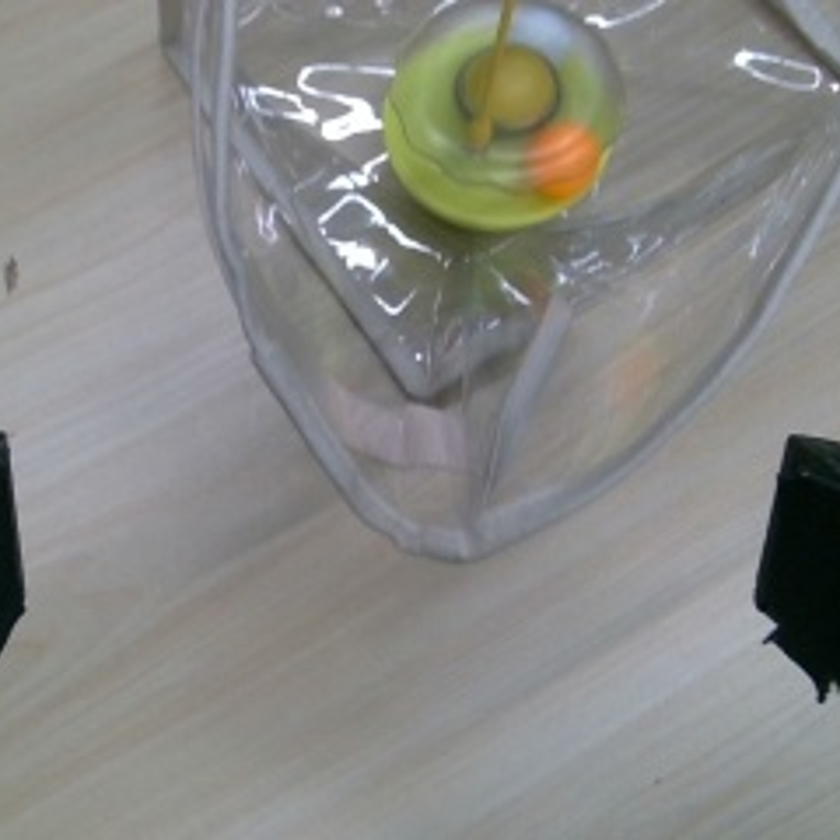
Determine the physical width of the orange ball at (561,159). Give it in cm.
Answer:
About 2.6 centimetres
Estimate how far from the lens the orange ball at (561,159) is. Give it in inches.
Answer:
About 10.6 inches
